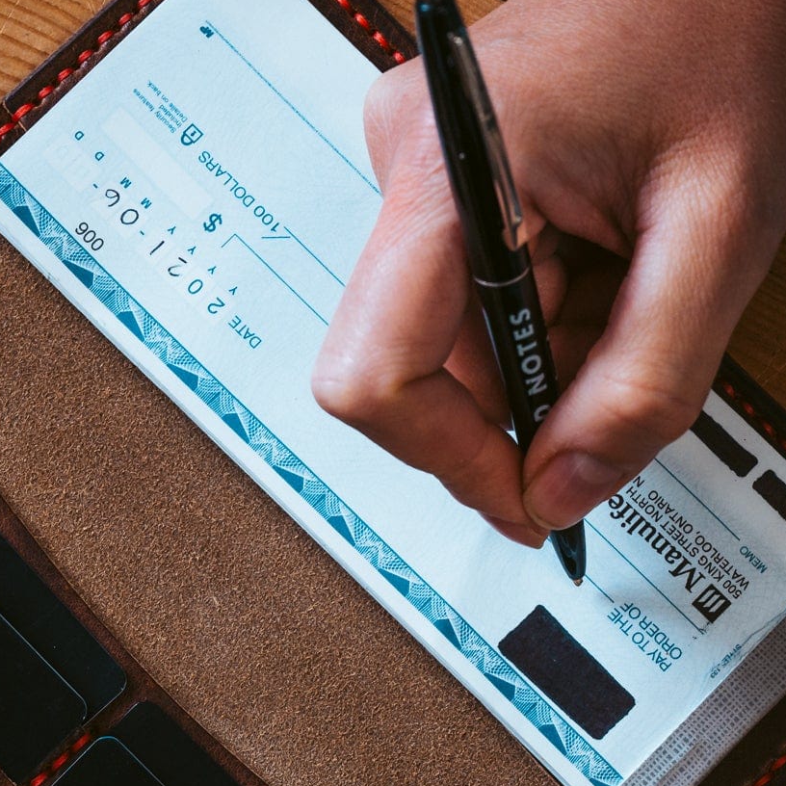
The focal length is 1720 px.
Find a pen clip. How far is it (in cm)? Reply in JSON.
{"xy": [489, 140], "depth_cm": 27.5}
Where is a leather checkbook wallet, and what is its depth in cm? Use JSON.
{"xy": [203, 633], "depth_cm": 35.2}
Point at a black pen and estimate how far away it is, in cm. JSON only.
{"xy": [492, 226], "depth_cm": 28.6}
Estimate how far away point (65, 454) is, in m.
0.354
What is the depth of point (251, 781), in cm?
35.1
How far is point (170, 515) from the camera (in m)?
0.354
